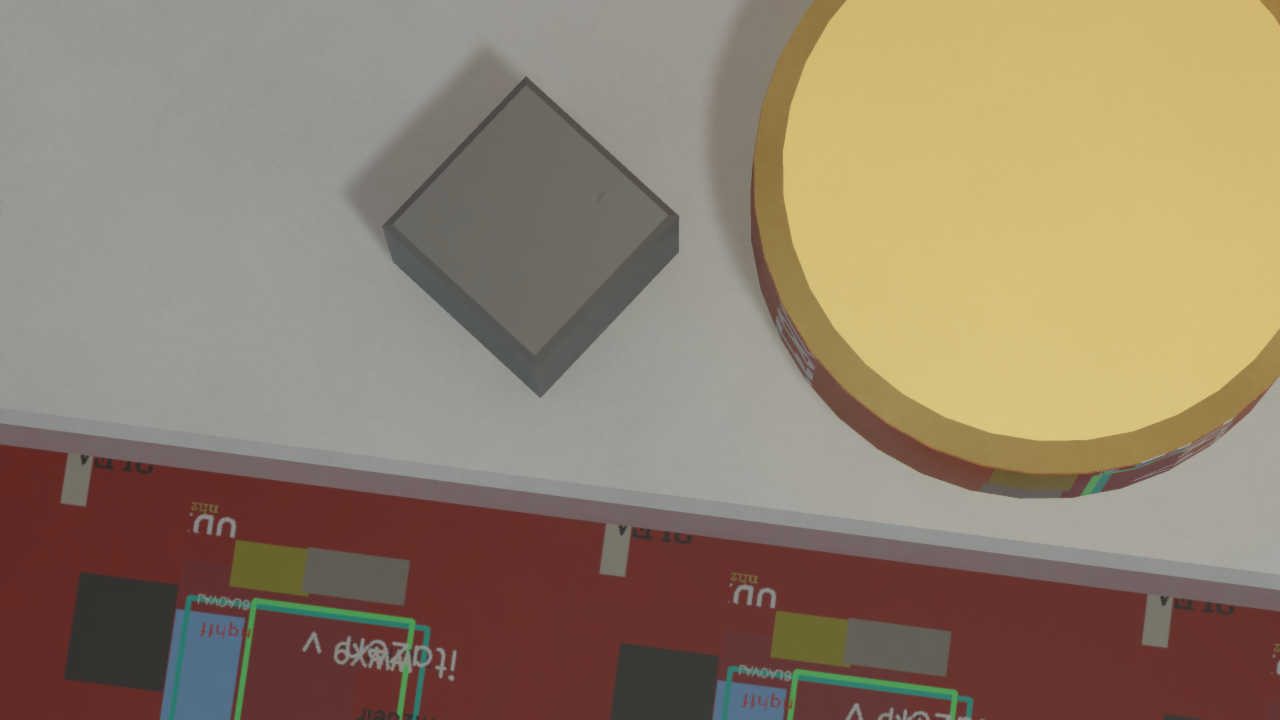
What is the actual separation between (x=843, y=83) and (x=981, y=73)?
0.77 inches

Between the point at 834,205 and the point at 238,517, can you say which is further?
the point at 238,517

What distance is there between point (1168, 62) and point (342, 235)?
12.6 centimetres

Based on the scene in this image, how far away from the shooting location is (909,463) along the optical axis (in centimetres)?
69.1

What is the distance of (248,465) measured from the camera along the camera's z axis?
28.12 inches

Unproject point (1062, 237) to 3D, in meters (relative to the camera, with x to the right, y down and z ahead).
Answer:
(0.059, -0.017, 0.669)

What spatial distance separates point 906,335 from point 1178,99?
51mm

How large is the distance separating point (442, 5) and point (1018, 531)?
0.382ft

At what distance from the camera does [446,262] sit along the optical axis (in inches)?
26.58

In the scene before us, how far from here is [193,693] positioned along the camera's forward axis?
1.352m

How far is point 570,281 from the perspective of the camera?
0.674 m

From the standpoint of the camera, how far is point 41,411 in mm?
702

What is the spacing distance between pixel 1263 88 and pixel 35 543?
0.741m

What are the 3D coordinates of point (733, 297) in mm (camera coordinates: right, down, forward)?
(14, -9, 704)

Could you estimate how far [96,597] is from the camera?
1.357m

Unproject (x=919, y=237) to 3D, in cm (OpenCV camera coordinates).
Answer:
(3.9, -1.7, 66.9)

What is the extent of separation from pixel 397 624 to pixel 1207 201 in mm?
709

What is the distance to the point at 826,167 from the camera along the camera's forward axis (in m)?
0.670

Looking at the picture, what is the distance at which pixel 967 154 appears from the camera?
0.671m

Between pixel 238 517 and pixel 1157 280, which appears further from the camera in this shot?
pixel 238 517
